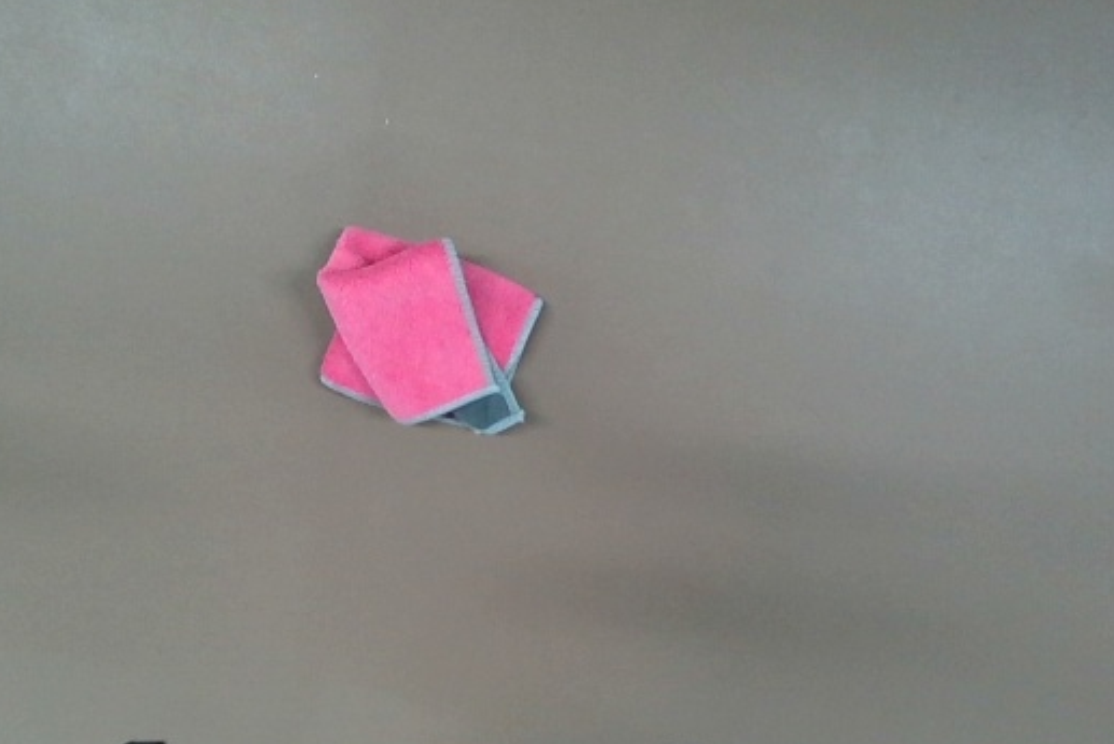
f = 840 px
> Camera-to-towel range (millimetres)? A rough figure will do.
511
> Width across the towel, please. Use millimetres. A rough figure will do.
120
